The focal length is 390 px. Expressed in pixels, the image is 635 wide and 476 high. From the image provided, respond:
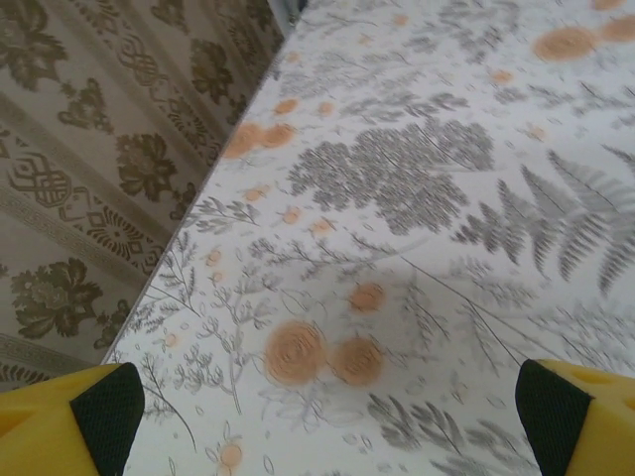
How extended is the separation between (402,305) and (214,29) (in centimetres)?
37.9

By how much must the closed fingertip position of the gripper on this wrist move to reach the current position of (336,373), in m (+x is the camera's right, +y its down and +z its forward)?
(0.007, 0.043, 0.128)

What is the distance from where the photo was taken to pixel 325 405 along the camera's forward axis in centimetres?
21.4

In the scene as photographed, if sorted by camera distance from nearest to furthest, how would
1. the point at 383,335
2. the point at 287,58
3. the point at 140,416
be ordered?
the point at 140,416 < the point at 383,335 < the point at 287,58

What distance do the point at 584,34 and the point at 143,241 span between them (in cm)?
41.7

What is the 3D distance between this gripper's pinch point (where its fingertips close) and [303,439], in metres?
0.14

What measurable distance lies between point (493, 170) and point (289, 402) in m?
0.20

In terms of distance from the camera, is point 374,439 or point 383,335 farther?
point 383,335

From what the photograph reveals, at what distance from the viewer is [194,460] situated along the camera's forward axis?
22.3 centimetres

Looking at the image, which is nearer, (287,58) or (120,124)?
(120,124)

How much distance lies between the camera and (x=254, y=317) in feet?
0.85

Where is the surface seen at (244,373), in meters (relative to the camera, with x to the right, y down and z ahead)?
(-0.048, 0.084, 0.242)

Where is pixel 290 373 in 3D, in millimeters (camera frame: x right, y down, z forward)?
(-18, 81, 231)

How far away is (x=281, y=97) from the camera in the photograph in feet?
1.27

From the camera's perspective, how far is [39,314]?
0.977ft

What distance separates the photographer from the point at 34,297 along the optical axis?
29.4cm

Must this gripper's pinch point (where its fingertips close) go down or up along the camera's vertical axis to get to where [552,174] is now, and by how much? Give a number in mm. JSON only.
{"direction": "up", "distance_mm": 75}

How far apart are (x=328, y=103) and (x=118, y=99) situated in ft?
0.61

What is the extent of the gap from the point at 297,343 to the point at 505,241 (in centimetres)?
14.0

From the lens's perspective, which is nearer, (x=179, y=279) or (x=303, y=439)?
(x=303, y=439)

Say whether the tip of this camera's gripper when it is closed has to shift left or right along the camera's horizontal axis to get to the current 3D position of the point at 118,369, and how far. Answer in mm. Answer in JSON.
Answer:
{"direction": "left", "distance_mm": 47}

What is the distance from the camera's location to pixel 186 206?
0.42m

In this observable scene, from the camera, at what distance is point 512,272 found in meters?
0.22

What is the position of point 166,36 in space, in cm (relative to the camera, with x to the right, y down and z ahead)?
(-15.1, -19.8, 37.4)

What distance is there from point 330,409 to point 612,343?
145mm

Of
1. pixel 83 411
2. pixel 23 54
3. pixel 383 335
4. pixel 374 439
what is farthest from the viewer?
pixel 23 54

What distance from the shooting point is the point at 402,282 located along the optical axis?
0.24m
